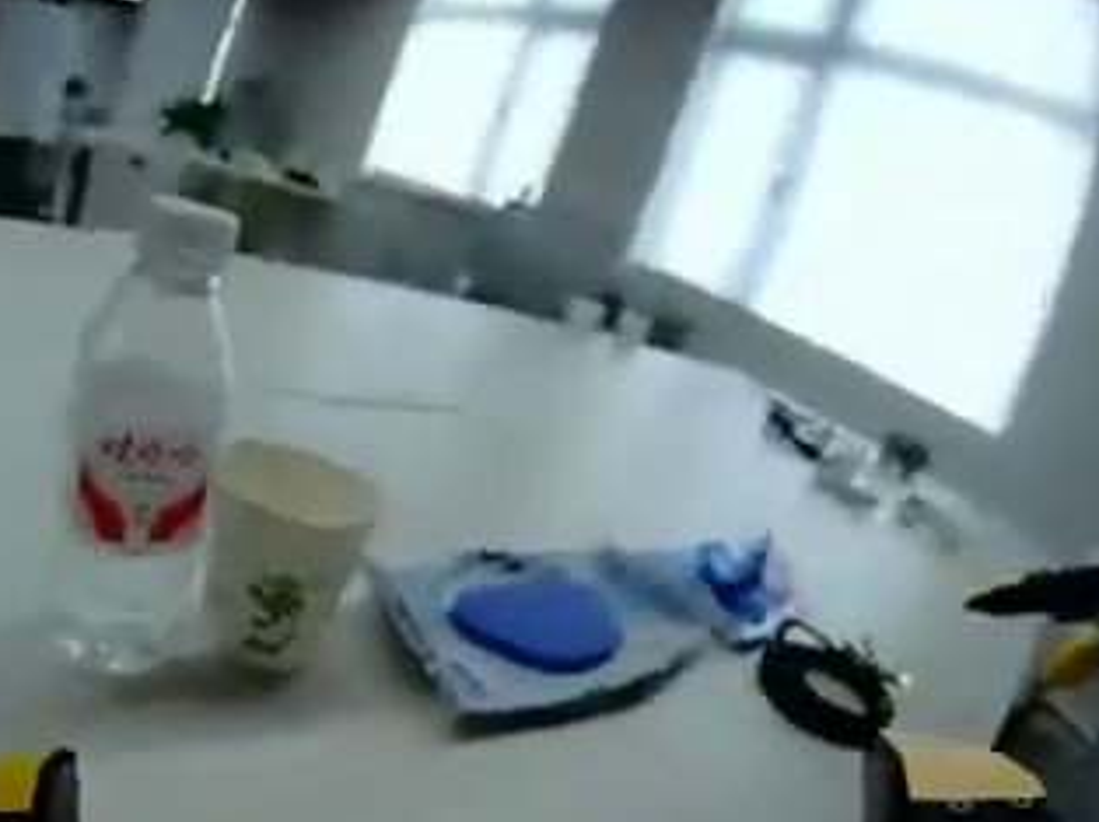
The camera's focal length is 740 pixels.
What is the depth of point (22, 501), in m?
0.337
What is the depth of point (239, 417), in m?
0.541
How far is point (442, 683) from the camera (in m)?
0.307
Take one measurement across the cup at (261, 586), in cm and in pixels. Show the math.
True size ≈ 9.8 cm
Opposite edges: (231, 664), (313, 452)
Size in the image = sqrt((313 - 231)^2 + (664 - 452)^2) = 227 px
